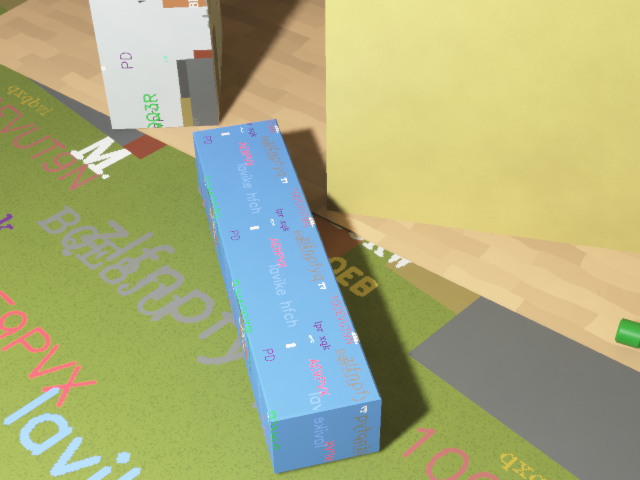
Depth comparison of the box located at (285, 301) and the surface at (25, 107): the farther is the surface at (25, 107).
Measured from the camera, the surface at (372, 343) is 0.466 metres away.
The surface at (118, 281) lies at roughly 0.497 metres from the camera.
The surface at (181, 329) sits 0.474 metres from the camera.
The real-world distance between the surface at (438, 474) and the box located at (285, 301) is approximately 0.094 metres.
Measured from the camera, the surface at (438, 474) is 0.414 metres away.
